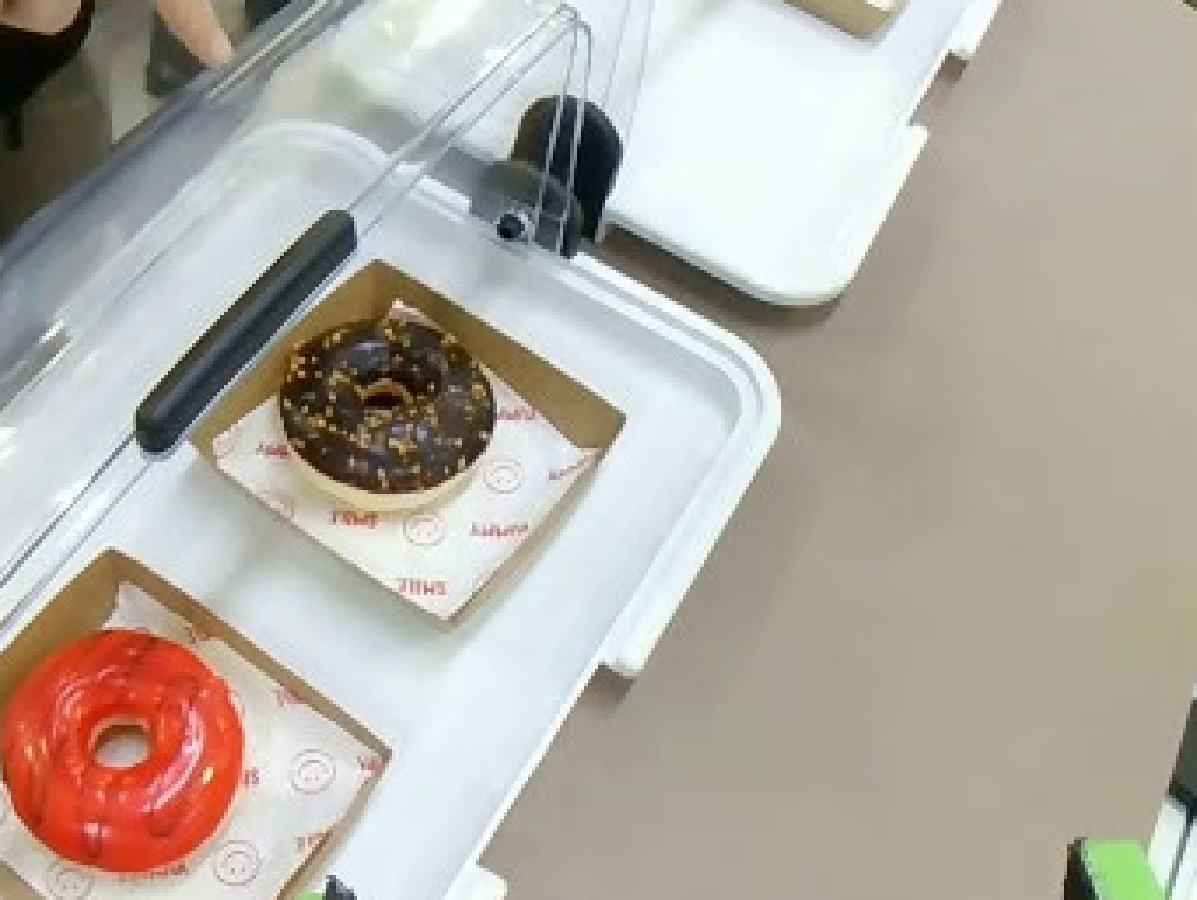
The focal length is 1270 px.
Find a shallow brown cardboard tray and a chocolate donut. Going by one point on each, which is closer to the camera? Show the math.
Shallow brown cardboard tray: pixel (82, 607), depth ≈ 47.0 cm
Chocolate donut: pixel (383, 397), depth ≈ 52.9 cm
Depths: 47.0 < 52.9
Closer to the camera: shallow brown cardboard tray
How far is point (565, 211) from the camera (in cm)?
56.9
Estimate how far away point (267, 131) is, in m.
0.415
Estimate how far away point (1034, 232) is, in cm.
71.6
